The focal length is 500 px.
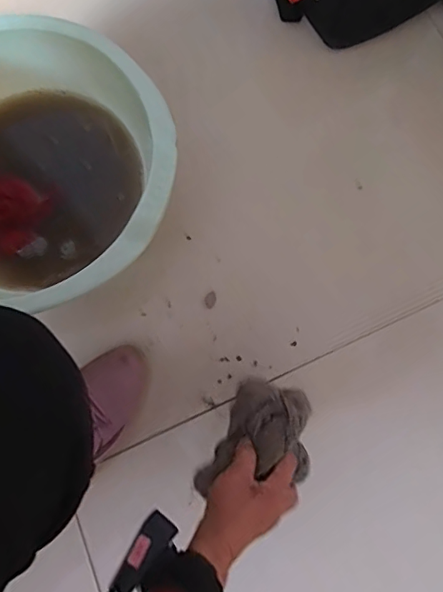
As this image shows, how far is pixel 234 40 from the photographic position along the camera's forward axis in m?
0.920

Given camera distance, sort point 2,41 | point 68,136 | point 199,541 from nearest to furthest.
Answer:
point 199,541 < point 2,41 < point 68,136

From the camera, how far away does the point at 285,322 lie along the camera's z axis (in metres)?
0.710

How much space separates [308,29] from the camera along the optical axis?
2.923ft

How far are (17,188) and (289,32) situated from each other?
61.7cm

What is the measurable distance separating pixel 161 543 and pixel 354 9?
2.265 feet

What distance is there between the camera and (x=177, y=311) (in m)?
0.710

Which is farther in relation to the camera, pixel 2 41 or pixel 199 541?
pixel 2 41

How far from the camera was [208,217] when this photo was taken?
2.375ft

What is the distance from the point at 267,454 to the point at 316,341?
7.68 inches

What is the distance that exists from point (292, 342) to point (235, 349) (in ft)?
0.258

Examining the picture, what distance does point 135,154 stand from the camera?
679mm

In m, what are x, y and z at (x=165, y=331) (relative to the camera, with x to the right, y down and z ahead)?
(-0.079, 0.041, 0.708)

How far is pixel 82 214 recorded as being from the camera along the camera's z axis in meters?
0.669

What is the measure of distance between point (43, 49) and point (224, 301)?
0.425m

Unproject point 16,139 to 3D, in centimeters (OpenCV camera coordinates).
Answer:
(-28.2, -21.4, 63.9)

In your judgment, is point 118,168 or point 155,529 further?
point 118,168

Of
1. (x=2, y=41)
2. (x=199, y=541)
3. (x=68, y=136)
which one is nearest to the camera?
(x=199, y=541)

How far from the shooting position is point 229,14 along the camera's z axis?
2.901ft

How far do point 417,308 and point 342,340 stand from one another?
0.117 m

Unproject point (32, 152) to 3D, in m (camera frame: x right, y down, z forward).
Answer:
(-0.261, -0.197, 0.646)

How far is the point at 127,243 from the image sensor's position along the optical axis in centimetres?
55.0

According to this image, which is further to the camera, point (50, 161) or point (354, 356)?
point (354, 356)
